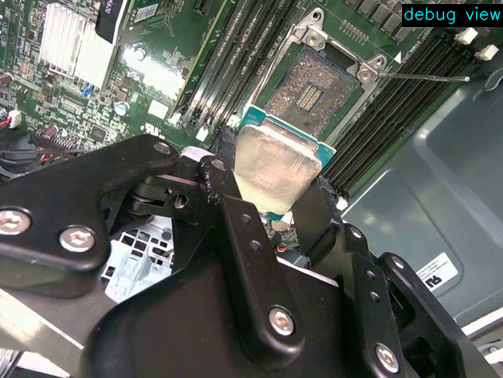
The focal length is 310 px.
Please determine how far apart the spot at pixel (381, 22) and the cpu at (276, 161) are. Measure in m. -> 0.136
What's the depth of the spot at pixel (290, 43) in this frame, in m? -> 0.212
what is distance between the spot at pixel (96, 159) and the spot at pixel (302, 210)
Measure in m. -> 0.096
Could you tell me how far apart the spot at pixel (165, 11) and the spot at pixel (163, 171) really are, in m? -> 0.153
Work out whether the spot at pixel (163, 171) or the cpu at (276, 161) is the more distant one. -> cpu at (276, 161)
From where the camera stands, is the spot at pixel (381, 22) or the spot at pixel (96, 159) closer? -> spot at pixel (96, 159)
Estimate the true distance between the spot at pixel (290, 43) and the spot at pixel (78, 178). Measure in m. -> 0.182
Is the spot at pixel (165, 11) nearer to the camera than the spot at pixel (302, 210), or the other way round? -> spot at pixel (302, 210)
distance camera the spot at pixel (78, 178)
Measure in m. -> 0.074
